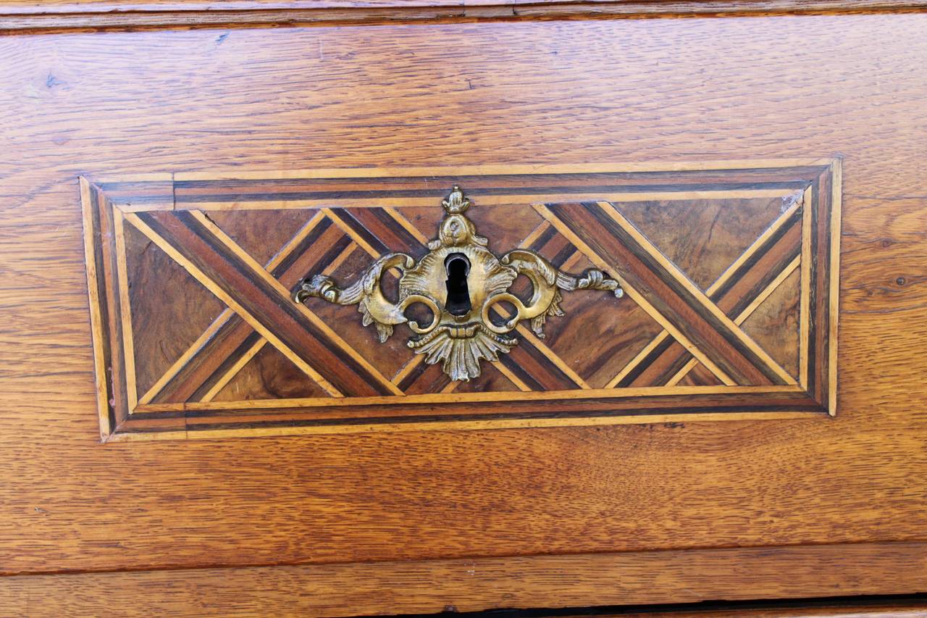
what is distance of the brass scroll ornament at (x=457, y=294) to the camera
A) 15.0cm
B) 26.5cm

B

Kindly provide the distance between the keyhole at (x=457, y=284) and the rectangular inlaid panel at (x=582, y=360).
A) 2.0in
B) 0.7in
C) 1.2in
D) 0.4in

A

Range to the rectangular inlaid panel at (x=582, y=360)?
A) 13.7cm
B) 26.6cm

B

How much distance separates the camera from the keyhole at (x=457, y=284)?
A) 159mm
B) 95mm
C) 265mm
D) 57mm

C

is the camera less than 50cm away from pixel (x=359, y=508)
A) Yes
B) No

A

